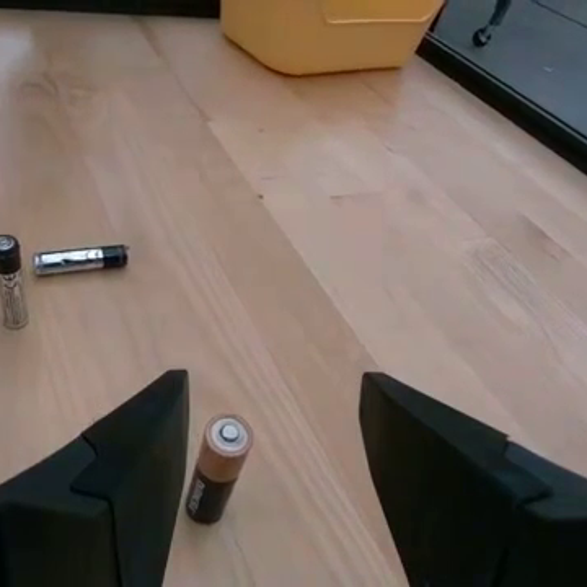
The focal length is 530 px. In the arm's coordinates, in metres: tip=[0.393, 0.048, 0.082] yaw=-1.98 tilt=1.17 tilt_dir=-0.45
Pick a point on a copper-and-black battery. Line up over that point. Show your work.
Copper-and-black battery: pixel (227, 434)
Going straight down, the gripper lands at: (228, 556)
Gap right in the image ≈ -0.006 m
Gap up in the image ≈ 0.015 m
Image right, in the arm's axes = (cos(yaw), sin(yaw)) = (cos(-1.98), sin(-1.98)) = (-0.398, -0.917)
Image up, in the arm's axes = (-sin(yaw), cos(yaw)) = (0.917, -0.398)
Move = gap right × image right + gap up × image up = -0.006 × (-0.398, -0.917) + 0.015 × (0.917, -0.398) = (0.016, 0.000) m
Target = tip + move = (0.393, 0.048) + (0.016, 0.000) = (0.409, 0.048) m
Distance to move = √(0.016² + 0.000²) = 0.016 m
Lined up before moving (within 0.02 m)? 0.016 < 0.02, so yes
